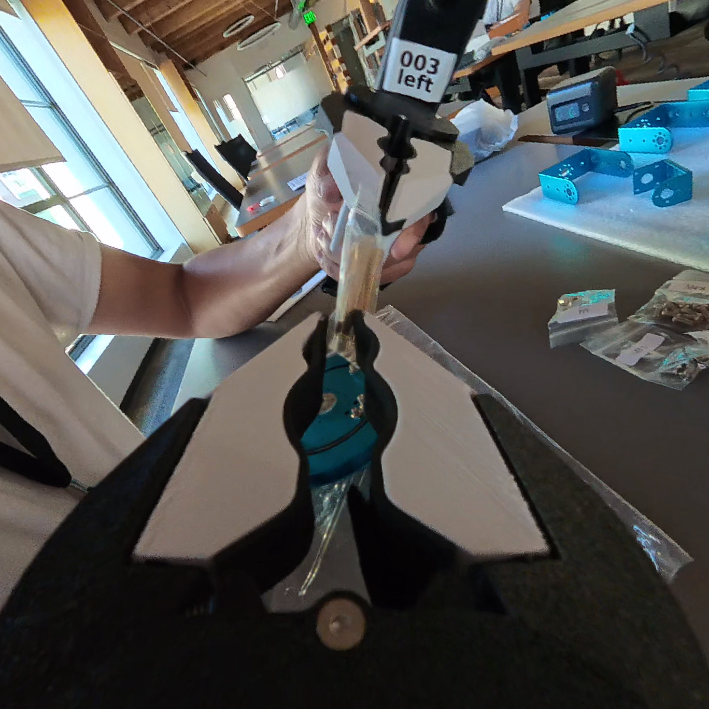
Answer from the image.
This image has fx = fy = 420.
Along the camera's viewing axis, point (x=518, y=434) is 8.5 centimeters out.
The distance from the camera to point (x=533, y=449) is 8.2 centimeters.
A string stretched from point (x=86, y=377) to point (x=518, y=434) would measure 41.7 centimeters.
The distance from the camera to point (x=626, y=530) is 6.7 centimeters.
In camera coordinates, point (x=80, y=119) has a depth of 415.5 centimeters.
